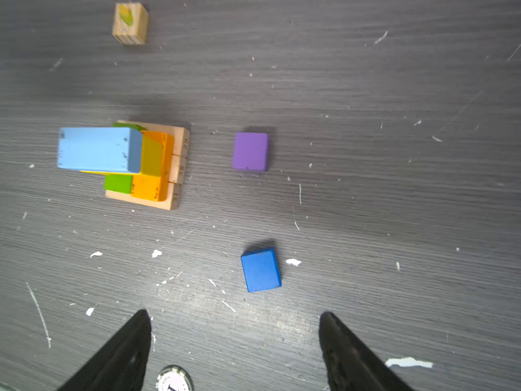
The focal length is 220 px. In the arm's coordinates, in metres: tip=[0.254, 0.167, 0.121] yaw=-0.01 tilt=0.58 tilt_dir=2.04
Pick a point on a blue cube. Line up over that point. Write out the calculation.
Blue cube: at (260, 265)
Spot straight below the gripper: (264, 265)
Error right in the image ≈ -0.004 m
Error up in the image ≈ 0.000 m
Image right, in the arm's axes = (cos(yaw), sin(yaw)) = (cos(-0.01), sin(-0.01)) = (1.000, -0.010)
Image up, in the arm's axes = (-sin(yaw), cos(yaw)) = (0.010, 1.000)
Move = error right × image right + error up × image up = -0.004 × (1.000, -0.010) + 0.000 × (0.010, 1.000) = (-0.004, 0.000) m
Goal = tip + move = (0.254, 0.167) + (-0.004, 0.000) = (0.250, 0.167) m
Length of the move = √((-0.004)² + 0.000²) = 0.004 m
Already lined up (within 0.02 m)? 0.004 < 0.02, so yes
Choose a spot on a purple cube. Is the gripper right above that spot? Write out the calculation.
Purple cube: at (251, 143)
Spot straight below the gripper: (264, 265)
Error right in the image ≈ -0.011 m
Error up in the image ≈ 0.099 m
Image right, in the arm's axes = (cos(yaw), sin(yaw)) = (cos(-0.01), sin(-0.01)) = (1.000, -0.010)
Image up, in the arm's axes = (-sin(yaw), cos(yaw)) = (0.010, 1.000)
Move = error right × image right + error up × image up = -0.011 × (1.000, -0.010) + 0.099 × (0.010, 1.000) = (-0.010, 0.099) m
Goal = tip + move = (0.254, 0.167) + (-0.010, 0.099) = (0.244, 0.266) m
Length of the move = √((-0.010)² + 0.099²) = 0.100 m
Lined up (within 0.02 m)? 0.100 ≥ 0.02, so no
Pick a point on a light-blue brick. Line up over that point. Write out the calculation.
Light-blue brick: at (105, 150)
Spot straight below the gripper: (264, 265)
Error right in the image ≈ -0.102 m
Error up in the image ≈ 0.085 m
Image right, in the arm's axes = (cos(yaw), sin(yaw)) = (cos(-0.01), sin(-0.01)) = (1.000, -0.010)
Image up, in the arm's axes = (-sin(yaw), cos(yaw)) = (0.010, 1.000)
Move = error right × image right + error up × image up = -0.102 × (1.000, -0.010) + 0.085 × (0.010, 1.000) = (-0.101, 0.086) m
Goal = tip + move = (0.254, 0.167) + (-0.101, 0.086) = (0.153, 0.253) m
Length of the move = √((-0.101)² + 0.086²) = 0.133 m
Already lined up (within 0.02 m)? 0.133 ≥ 0.02, so no
